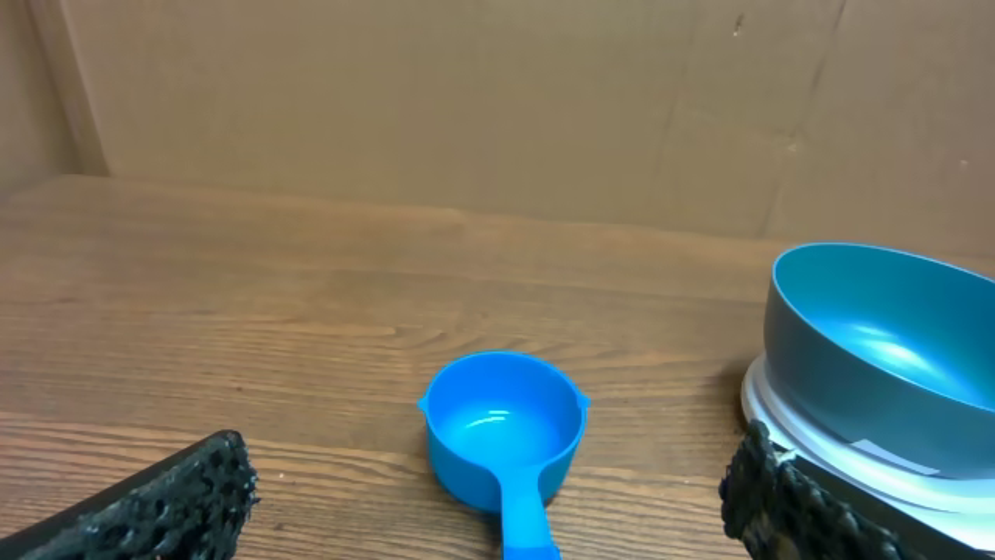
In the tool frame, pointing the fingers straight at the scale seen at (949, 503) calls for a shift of 23 cm to the right and 14 cm down.
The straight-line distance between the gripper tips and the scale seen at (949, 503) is 29 cm.
